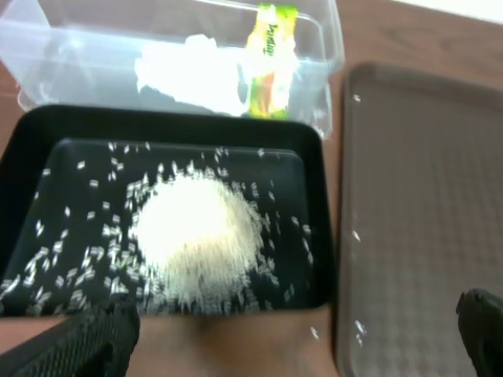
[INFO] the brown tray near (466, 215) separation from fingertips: 34.0 cm
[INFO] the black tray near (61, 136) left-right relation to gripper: left
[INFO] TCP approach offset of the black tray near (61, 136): 24.8 cm
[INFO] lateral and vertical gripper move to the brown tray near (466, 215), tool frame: right: 19.0 cm / down: 11.9 cm
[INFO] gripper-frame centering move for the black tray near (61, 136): left: 23.0 cm / down: 2.7 cm
